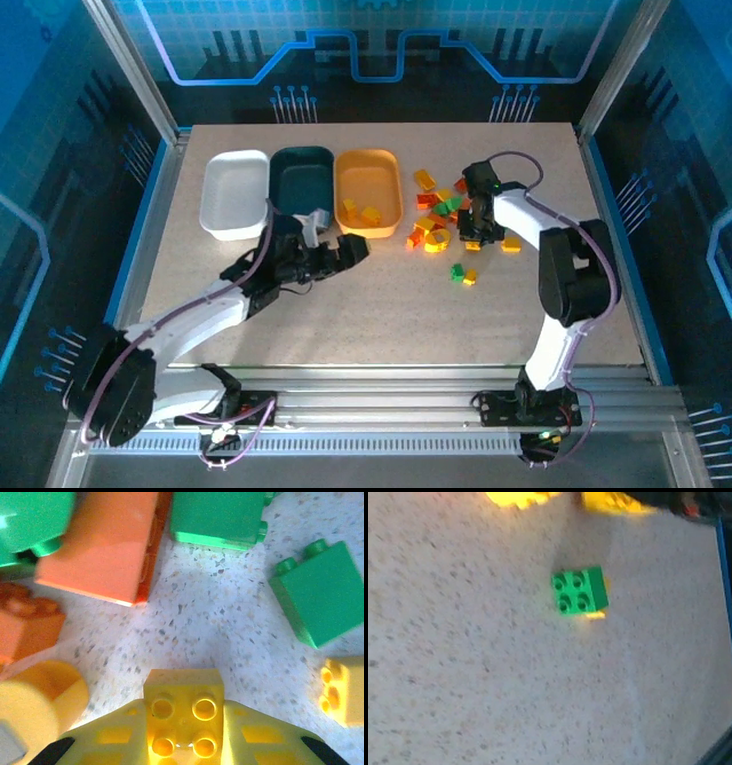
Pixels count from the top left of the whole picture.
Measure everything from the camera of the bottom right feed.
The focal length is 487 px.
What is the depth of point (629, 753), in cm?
41.5
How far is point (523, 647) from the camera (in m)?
0.321
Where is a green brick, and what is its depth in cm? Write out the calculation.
Pixel: (580, 589)
Endpoints: (554, 597), (606, 589)
Size in pixels = √((606 - 554)² + (597 - 589)²) = 53 px
Actual size ≈ 3.8 cm
Depth = focal length × actual size / size in pixels = 487 × 3.8 / 53 = 34.9 cm
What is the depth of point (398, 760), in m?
0.238
